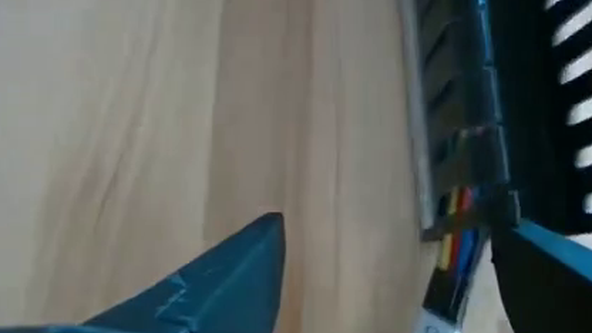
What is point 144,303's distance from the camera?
2.56 inches

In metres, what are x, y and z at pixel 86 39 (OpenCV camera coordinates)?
(-0.062, -0.038, 0.144)

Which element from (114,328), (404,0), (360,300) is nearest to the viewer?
(114,328)

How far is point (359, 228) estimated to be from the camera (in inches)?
5.40

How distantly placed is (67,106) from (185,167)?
0.038 m

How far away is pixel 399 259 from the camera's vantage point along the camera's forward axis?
0.136 meters

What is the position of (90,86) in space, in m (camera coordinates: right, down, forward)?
(-0.060, -0.024, 0.141)

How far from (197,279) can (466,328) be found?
0.095 metres

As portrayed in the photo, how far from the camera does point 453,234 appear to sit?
0.119 m

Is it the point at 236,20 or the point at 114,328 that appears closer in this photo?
the point at 114,328

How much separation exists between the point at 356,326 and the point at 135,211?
70mm

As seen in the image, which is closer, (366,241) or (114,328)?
(114,328)

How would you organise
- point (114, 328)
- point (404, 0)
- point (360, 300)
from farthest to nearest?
point (404, 0), point (360, 300), point (114, 328)

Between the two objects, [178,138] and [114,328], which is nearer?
[114,328]

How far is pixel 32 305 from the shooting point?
128 millimetres

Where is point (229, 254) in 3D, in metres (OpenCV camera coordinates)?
(-0.011, 0.015, 0.081)

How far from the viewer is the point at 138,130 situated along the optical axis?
139mm

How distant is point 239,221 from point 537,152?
0.318ft

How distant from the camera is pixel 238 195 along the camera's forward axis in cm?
13.7

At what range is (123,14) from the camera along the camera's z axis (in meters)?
0.147

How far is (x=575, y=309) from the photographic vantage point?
0.224 feet

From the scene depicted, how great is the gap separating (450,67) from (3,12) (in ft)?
0.428
